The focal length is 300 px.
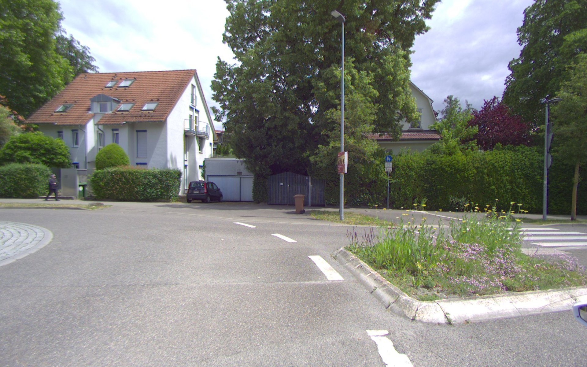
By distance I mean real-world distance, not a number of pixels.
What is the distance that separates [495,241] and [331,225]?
19.8 feet

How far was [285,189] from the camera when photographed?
1967cm

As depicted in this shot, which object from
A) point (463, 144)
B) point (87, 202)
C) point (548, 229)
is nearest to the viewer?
point (548, 229)

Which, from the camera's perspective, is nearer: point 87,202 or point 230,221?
point 230,221

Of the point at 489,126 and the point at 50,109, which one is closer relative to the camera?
the point at 489,126

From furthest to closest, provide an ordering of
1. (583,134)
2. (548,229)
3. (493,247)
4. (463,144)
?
(463,144) → (583,134) → (548,229) → (493,247)

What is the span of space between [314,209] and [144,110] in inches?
736

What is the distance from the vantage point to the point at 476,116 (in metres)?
21.0

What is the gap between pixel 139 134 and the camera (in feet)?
85.6

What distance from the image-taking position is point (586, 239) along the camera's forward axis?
8493mm

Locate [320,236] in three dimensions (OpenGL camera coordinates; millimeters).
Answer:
(663, -1329, -8134)

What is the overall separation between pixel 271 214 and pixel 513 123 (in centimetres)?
1683

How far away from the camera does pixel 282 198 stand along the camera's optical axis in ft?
64.6

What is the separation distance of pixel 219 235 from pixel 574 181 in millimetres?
20185

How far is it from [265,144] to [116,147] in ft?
36.7

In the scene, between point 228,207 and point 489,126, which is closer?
point 228,207

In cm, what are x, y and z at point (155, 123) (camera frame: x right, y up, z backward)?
(-1198, 514, -2579)

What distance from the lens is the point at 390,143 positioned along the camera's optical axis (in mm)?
24440

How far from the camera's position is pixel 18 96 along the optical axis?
29204 millimetres

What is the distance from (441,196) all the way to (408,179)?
2187 mm

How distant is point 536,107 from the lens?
2218cm

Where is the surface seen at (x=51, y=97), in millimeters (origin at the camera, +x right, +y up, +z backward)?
(-22907, 7928, -28205)

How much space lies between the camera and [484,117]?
65.9ft
